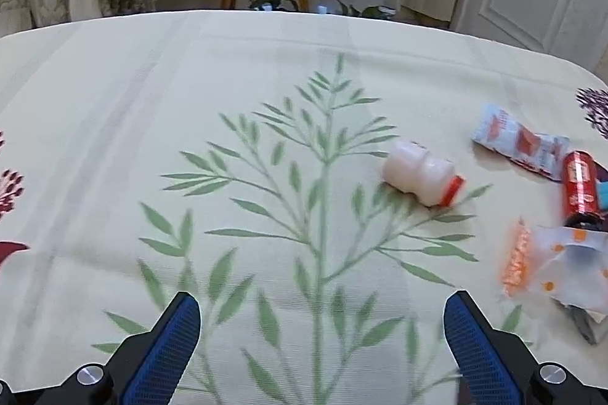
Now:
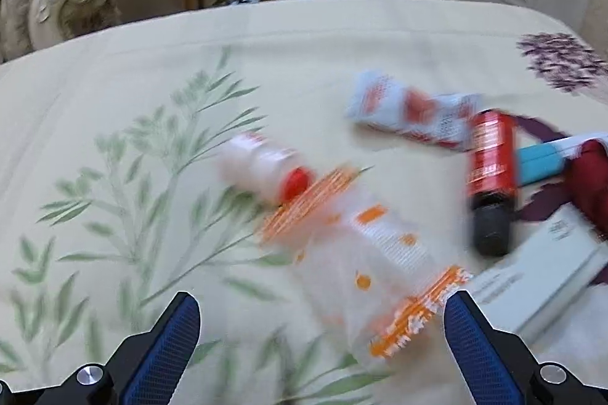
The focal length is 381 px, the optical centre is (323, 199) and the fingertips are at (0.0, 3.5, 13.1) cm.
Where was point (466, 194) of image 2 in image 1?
[559, 214]
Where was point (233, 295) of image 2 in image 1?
[413, 278]
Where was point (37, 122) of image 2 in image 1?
[134, 87]
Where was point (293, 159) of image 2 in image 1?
[453, 169]
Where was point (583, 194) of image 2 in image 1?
out of view
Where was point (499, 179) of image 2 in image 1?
[589, 205]
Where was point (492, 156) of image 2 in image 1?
[583, 187]
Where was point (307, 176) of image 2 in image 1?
[459, 184]
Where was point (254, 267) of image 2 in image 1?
[423, 255]
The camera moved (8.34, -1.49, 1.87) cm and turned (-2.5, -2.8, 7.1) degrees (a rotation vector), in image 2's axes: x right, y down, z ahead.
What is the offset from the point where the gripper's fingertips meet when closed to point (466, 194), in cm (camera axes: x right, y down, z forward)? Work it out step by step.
Same point in image 1: (559, 214)
Lens distortion: too large to triangulate
Estimated depth ≈ 17.0 cm
Right of the camera ≈ 6.7 cm
Down from the camera ≈ -0.2 cm
From the fingertips = (right, down, depth) - fingertips = (6.7, -0.2, 17.0) - (0.0, 3.5, 13.1) = (6.7, -3.7, 3.9) cm
Between the fingers? no
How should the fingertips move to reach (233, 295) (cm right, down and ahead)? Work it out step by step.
Same point in image 1: (413, 278)
Lens distortion: small
With the camera's turn undone = (413, 278) rotated by (2.5, 2.8, -7.1) degrees = (440, 249)
Parallax in x = 440 - 233 = 207 px
Pixels from centre = 440 - 323 = 117 px
Depth = (focal length * move right - pixels from centre * move ahead) / parallax = (381 * 8.34 - 117 * 1.87) / 207 = (3177.54 - 218.79) / 207 = 2958.75 / 207 = 14.3 cm
Right of the camera ≈ -3.6 cm
Down from the camera ≈ 3.8 cm
From the fingertips = (right, down, depth) - fingertips = (-3.6, 3.8, 14.3) - (0.0, 3.5, 13.1) = (-3.6, 0.3, 1.2) cm
Between the fingers? maybe
